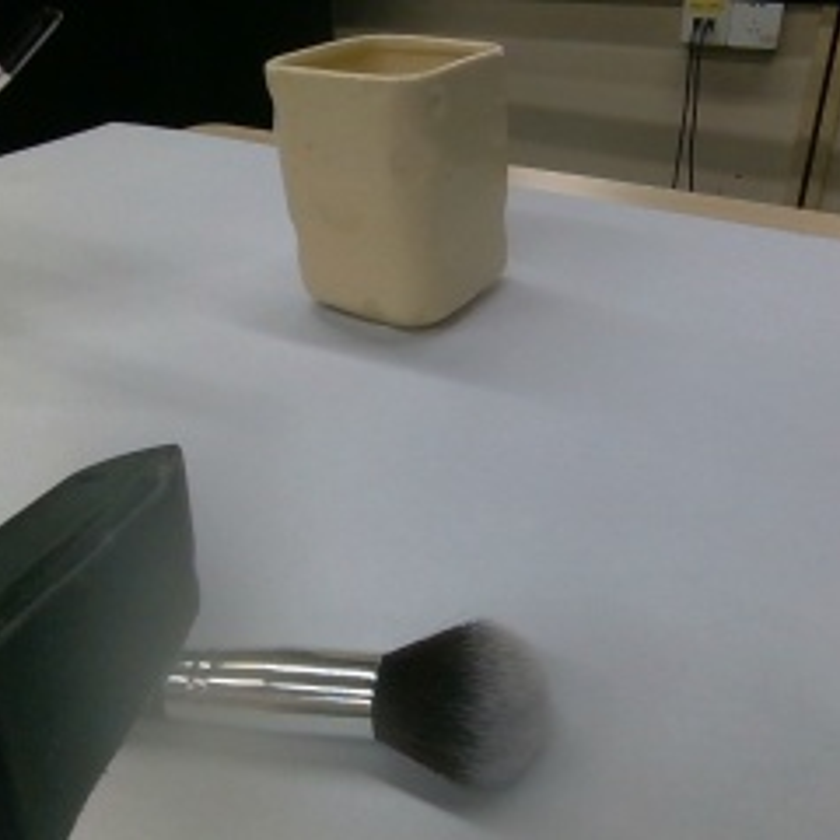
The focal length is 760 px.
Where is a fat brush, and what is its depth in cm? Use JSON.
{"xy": [449, 701], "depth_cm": 16.3}
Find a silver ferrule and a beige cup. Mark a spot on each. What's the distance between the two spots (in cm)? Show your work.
Silver ferrule: at (278, 680), depth ≈ 17.9 cm
Beige cup: at (386, 99), depth ≈ 28.0 cm
Gap in the image plane ≈ 18.0 cm
Depth gap = 28.0 - 17.9 = 10.1 cm
Straight-line distance = √(gap in the image plane² + depth gap²) = √(18.0² + 10.1²) = 20.6 cm
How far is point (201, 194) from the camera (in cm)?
50.9
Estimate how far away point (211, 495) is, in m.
0.254
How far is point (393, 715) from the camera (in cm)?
16.8
